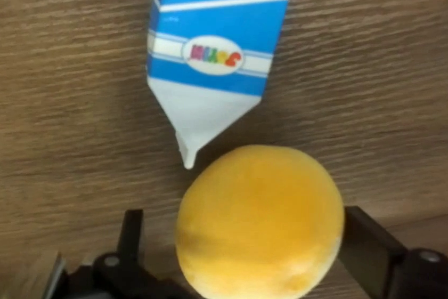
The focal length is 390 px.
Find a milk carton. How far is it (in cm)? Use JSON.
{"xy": [214, 27], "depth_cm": 11.9}
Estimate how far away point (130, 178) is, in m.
0.184
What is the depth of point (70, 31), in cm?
15.7
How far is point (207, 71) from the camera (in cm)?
12.6
